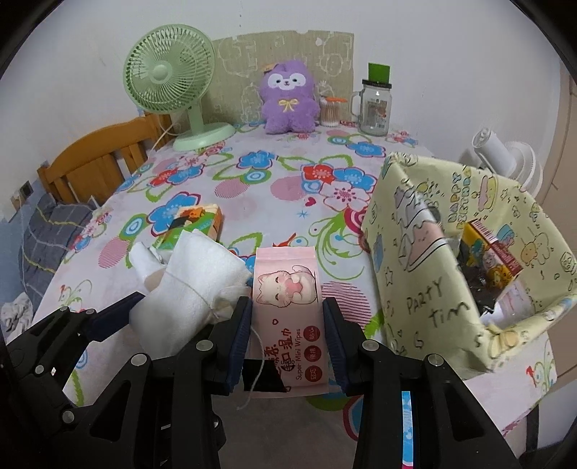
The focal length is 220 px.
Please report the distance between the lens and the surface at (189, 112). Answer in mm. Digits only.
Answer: 450
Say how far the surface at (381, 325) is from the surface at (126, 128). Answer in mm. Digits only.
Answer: 859
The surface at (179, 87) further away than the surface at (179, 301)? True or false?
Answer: True.
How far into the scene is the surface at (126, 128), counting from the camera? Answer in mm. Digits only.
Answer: 527
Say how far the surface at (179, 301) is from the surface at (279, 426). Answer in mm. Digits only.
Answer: 107
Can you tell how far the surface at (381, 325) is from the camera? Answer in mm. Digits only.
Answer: 163
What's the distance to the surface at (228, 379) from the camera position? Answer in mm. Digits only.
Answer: 66
